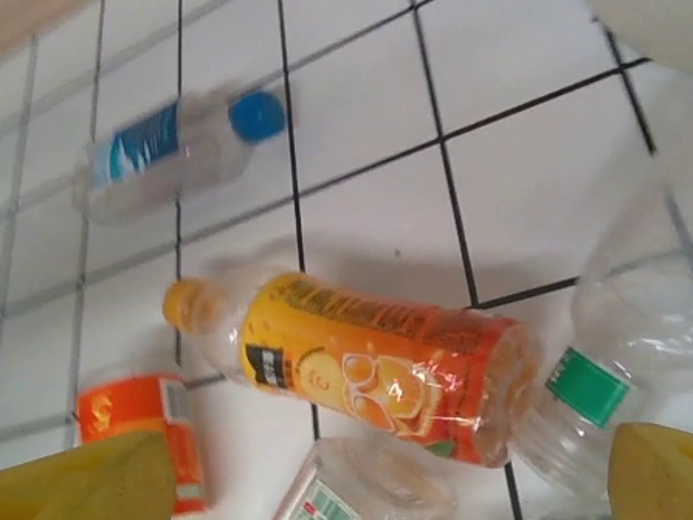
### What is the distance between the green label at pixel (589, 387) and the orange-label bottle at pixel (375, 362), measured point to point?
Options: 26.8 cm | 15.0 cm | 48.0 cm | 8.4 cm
8.4 cm

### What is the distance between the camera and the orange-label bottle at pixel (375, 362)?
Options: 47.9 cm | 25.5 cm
25.5 cm

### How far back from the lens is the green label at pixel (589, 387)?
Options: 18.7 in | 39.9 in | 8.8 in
8.8 in

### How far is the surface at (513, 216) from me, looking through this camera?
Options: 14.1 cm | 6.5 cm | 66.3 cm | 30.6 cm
30.6 cm

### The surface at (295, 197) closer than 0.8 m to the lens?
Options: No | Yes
Yes

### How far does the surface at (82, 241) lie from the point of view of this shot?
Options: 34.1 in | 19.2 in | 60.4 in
19.2 in

